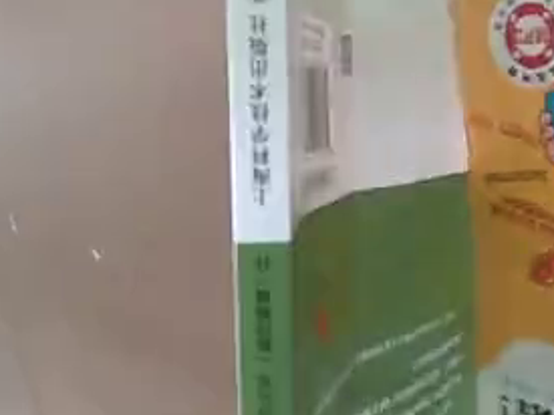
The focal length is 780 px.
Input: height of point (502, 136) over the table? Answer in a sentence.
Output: Its height is 0.029 m.
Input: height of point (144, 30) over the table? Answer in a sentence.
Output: Its height is 0.000 m.
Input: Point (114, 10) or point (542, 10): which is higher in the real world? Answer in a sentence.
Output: Point (542, 10) is higher.
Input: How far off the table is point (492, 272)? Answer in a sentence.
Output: Its height is 0.029 m.
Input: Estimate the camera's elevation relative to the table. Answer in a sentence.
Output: The camera is at 0.239 m.
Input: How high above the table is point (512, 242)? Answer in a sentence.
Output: Its height is 0.029 m.
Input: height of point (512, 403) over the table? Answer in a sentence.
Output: Its height is 0.030 m.
